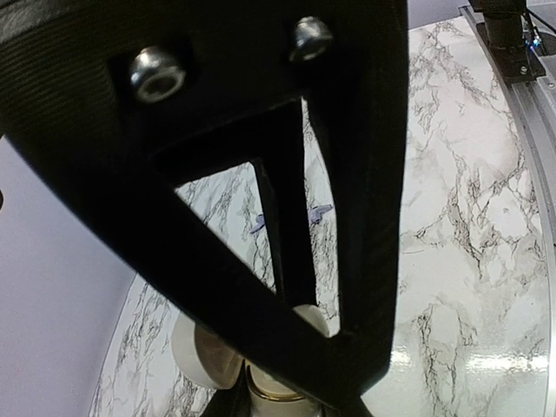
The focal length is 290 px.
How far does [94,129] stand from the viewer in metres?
0.031

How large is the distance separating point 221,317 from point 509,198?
307 mm

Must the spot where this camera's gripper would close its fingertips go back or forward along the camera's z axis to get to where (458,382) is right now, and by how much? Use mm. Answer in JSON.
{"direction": "forward", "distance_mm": 92}

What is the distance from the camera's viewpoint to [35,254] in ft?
1.462

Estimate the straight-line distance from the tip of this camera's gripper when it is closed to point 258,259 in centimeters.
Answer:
30.8

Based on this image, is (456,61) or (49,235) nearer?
(456,61)

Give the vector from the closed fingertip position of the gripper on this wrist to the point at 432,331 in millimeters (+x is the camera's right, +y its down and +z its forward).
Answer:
(130, 50, 130)

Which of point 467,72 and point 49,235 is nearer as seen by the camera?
point 467,72

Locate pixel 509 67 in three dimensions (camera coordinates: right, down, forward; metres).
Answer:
(0.326, -0.212, 0.299)

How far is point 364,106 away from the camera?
44 mm

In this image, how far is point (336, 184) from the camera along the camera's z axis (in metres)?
0.051

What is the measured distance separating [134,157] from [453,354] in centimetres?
26.5

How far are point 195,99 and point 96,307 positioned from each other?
2.237 feet

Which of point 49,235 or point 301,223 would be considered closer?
point 301,223

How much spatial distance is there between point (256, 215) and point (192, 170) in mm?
381

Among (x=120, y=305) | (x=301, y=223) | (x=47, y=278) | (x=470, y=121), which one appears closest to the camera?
(x=301, y=223)

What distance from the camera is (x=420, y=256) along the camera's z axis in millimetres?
268

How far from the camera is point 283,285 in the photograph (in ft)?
0.278

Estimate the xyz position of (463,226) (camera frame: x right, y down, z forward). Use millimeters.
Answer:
(179, 12, 254)

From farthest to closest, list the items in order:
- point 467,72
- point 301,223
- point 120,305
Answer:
point 120,305, point 467,72, point 301,223

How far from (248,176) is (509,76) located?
460mm

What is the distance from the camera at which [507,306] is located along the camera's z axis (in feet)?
0.628

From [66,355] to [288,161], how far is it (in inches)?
26.96

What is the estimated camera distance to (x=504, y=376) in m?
0.164

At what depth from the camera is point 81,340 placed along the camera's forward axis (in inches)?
19.52

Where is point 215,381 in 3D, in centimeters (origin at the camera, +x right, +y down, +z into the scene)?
(-1.7, 4.2, 6.4)

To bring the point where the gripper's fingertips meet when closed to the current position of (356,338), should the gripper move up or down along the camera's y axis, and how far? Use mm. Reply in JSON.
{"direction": "up", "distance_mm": 30}
